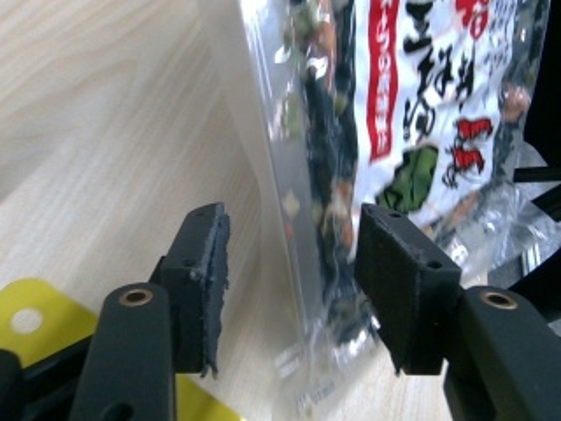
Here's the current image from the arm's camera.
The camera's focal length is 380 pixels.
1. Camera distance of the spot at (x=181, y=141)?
around 189mm
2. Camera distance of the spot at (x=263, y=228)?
around 184mm
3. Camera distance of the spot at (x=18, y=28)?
around 182mm
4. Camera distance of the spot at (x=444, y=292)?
around 75mm
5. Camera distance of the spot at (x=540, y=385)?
around 52mm
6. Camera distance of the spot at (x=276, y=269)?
around 176mm
